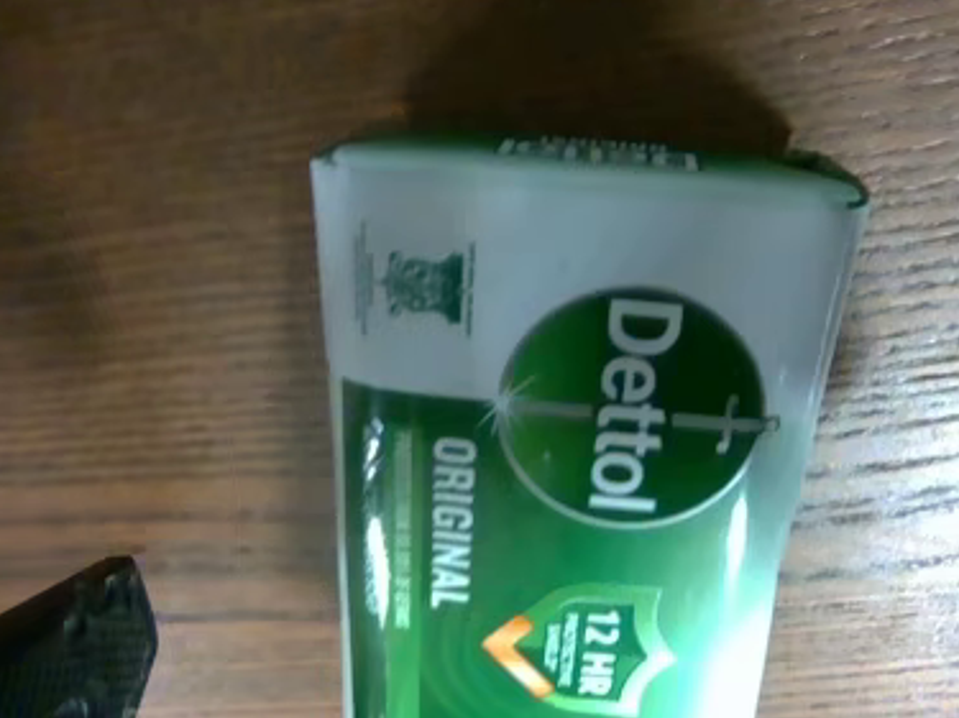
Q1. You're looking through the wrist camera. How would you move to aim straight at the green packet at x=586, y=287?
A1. Right 0.4 centimeters / up 3.8 centimeters.

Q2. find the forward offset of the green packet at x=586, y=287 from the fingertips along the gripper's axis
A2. 0.5 centimeters.

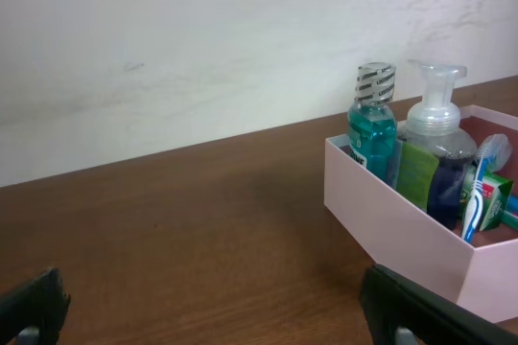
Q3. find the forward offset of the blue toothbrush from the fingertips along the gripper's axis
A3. 21.5 centimeters.

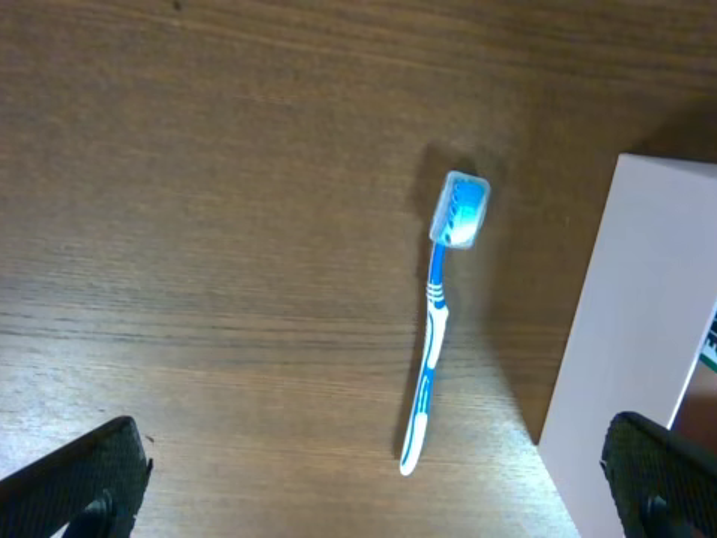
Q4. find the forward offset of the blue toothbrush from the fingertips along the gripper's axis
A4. 15.6 centimeters.

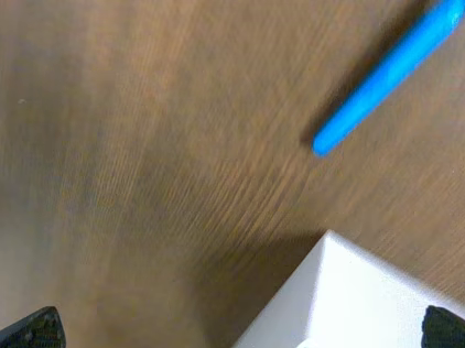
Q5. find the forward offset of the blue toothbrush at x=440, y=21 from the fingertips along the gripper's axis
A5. 9.8 centimeters.

